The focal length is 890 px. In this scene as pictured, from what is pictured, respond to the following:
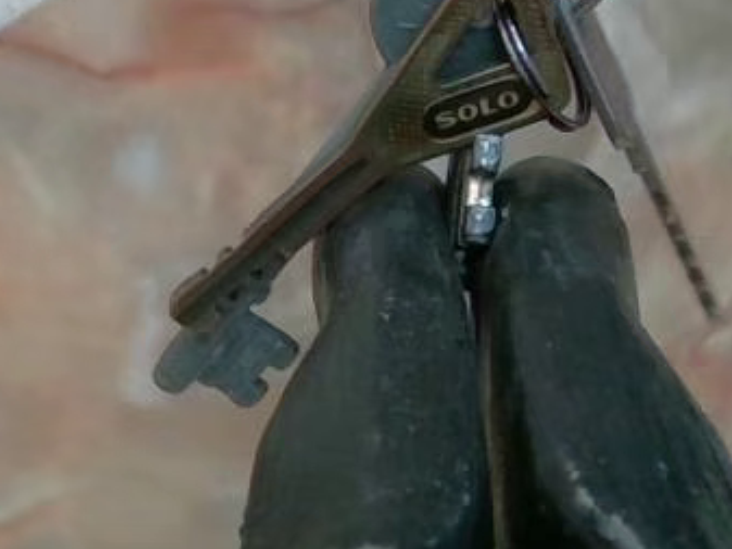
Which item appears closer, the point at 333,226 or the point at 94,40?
the point at 333,226

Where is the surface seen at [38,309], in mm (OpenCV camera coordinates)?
(-67, 7, 183)

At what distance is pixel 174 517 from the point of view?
0.719 feet

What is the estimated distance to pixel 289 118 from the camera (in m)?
0.21

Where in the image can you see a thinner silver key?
(609, 90)

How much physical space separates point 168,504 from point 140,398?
0.03 meters

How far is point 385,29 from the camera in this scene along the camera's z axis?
94 mm

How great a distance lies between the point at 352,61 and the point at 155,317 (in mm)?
77

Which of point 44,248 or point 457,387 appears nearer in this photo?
point 457,387

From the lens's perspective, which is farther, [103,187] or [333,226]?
[103,187]

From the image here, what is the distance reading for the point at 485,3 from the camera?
0.09 meters

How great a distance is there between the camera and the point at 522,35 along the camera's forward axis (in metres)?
0.09

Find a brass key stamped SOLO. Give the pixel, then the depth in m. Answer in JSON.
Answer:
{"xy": [392, 163], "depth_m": 0.092}

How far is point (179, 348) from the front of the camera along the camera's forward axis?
0.470 feet

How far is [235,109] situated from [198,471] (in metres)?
0.09

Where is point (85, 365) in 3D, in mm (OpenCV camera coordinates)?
(-60, 19, 193)

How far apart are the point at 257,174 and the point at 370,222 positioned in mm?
125

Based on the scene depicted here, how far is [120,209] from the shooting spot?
188 mm

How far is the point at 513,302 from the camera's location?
0.07 m
